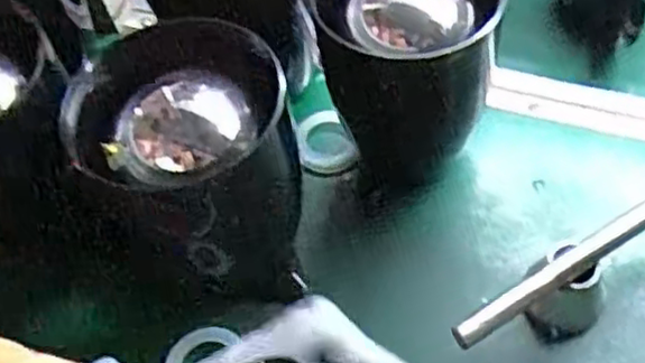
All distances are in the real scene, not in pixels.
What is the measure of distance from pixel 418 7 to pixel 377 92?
0.216ft

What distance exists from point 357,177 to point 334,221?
0.133 ft

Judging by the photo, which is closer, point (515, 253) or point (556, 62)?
point (515, 253)

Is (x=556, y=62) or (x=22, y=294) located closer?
(x=22, y=294)

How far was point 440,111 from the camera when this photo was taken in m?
0.56

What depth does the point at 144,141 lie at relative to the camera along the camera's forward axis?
0.49 metres

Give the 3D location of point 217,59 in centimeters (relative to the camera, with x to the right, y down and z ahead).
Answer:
(-6.4, -7.5, 48.0)

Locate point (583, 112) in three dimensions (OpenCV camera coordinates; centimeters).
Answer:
(23.0, -6.1, 64.5)

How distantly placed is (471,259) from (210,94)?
0.24 metres

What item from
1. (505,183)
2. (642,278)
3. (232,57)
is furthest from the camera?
(505,183)

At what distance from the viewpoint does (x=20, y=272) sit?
23.59 inches

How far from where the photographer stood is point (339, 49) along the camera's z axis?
47.7cm

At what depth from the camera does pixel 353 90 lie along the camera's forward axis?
0.53 metres

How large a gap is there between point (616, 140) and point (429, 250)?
196 millimetres

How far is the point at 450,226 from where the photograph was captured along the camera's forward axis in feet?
1.96

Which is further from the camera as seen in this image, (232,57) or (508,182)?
(508,182)

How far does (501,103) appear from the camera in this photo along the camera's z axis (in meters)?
0.65

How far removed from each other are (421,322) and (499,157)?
0.504 feet

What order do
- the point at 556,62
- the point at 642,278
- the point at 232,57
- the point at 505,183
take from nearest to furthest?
1. the point at 232,57
2. the point at 642,278
3. the point at 505,183
4. the point at 556,62

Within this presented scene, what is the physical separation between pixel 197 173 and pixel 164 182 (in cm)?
2.4

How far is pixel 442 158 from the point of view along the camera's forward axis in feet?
2.01

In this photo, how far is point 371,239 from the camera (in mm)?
615

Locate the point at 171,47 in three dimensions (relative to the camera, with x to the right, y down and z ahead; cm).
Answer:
(-9.3, -8.4, 48.9)
